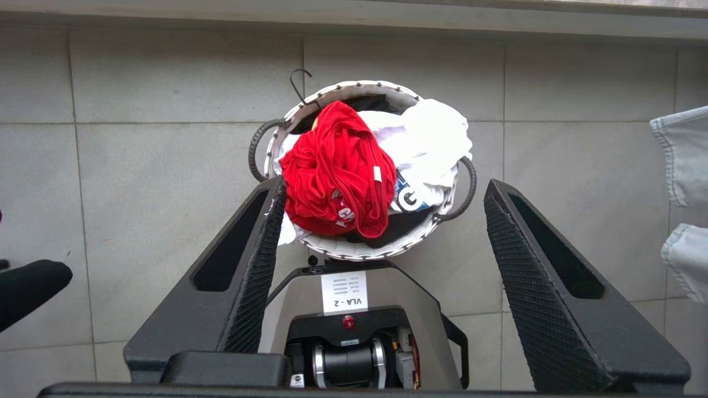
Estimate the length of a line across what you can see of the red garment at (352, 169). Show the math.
Physical size ≈ 21.4 cm
Edge pixels: (282, 165), (395, 172)
Size in pixels = √((395 - 282)² + (172 - 165)²) = 113 px
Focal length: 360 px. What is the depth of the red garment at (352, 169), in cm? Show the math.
Distance = focal length × physical size / size in pixels = 360 × 21.4 / 113 = 68.2 cm
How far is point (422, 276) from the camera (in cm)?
114.9
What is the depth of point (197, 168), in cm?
103.0
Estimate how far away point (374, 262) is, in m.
0.88
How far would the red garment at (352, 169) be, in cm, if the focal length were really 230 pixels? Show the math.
Distance = focal length × physical size / size in pixels = 230 × 21.4 / 113 = 43.6 cm
